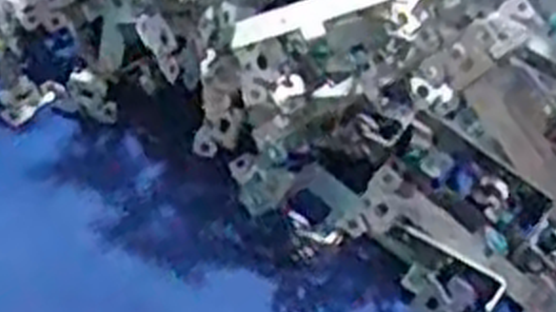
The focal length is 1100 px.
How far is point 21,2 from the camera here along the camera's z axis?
527 mm

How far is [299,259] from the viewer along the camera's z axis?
470 millimetres

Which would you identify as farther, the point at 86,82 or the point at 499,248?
the point at 86,82

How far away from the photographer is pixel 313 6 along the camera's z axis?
460mm

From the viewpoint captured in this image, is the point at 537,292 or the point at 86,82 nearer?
the point at 537,292

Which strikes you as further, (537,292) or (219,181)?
(219,181)

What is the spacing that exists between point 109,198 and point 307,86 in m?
0.101

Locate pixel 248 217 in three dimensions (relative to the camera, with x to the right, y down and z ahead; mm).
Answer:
(-13, 27, 481)

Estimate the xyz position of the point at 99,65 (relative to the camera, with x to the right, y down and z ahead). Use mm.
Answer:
(-86, -44, 533)

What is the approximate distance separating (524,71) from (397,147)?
63 millimetres

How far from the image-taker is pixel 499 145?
473mm

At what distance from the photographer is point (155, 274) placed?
1.524 feet

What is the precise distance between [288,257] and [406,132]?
0.074m

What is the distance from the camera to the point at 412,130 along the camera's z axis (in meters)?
0.473

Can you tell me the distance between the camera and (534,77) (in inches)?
18.46

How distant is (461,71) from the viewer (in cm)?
45.2

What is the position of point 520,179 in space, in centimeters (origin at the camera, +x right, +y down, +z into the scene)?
(10.3, 1.0, 46.7)

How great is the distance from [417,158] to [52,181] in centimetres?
16.2

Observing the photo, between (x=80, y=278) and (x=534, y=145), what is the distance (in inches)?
7.94

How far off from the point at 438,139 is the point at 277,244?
0.272 feet

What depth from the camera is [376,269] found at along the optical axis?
46.5 centimetres
